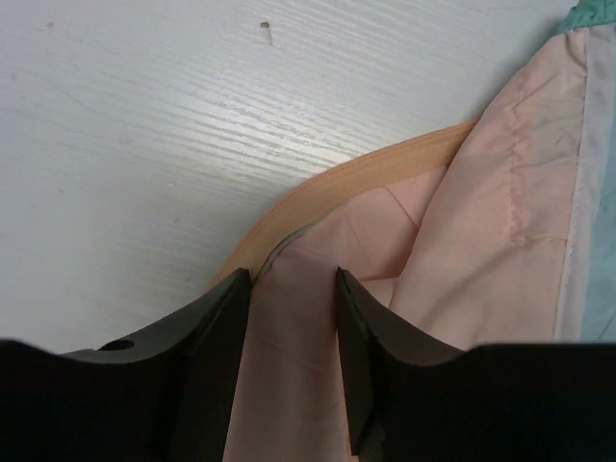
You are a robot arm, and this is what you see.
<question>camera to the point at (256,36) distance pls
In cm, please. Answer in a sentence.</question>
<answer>Looking through the camera, the point at (256,36) is about 16 centimeters away.</answer>
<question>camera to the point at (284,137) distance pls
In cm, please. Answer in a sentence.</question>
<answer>Looking through the camera, the point at (284,137) is about 17 centimeters away.</answer>
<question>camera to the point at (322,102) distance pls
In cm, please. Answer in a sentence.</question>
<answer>Looking through the camera, the point at (322,102) is about 17 centimeters away.</answer>
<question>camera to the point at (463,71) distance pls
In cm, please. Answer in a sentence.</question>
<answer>Looking through the camera, the point at (463,71) is about 17 centimeters away.</answer>
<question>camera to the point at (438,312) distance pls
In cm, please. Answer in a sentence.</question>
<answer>Looking through the camera, the point at (438,312) is about 15 centimeters away.</answer>
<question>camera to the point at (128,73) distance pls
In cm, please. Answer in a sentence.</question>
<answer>Looking through the camera, the point at (128,73) is about 16 centimeters away.</answer>
